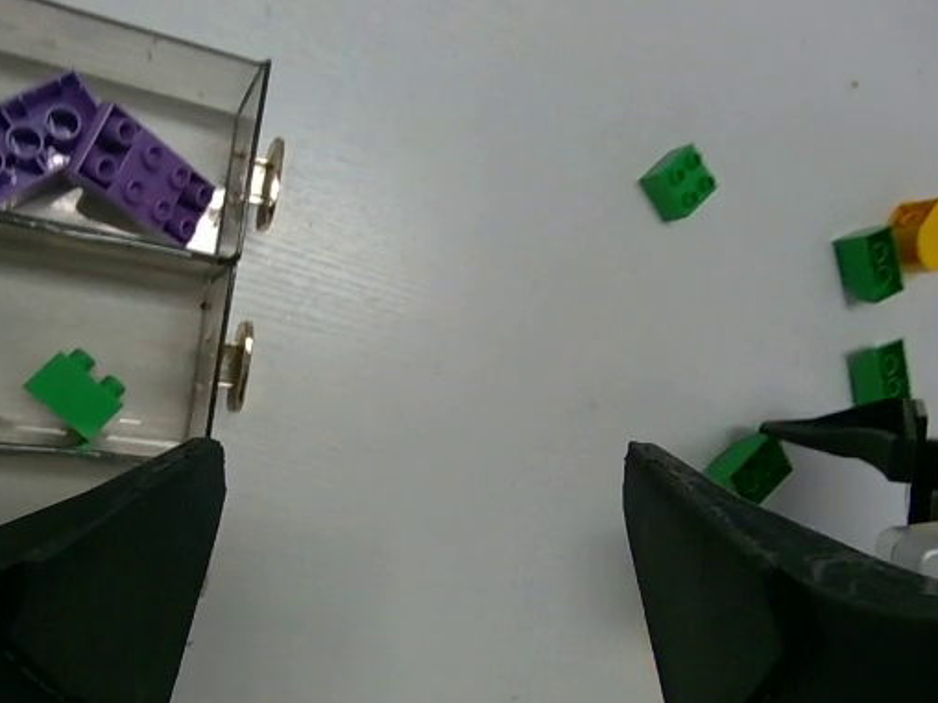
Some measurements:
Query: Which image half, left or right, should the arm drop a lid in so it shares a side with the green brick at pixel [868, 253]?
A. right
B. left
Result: A. right
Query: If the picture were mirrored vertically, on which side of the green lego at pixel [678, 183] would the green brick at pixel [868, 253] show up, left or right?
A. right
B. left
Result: A. right
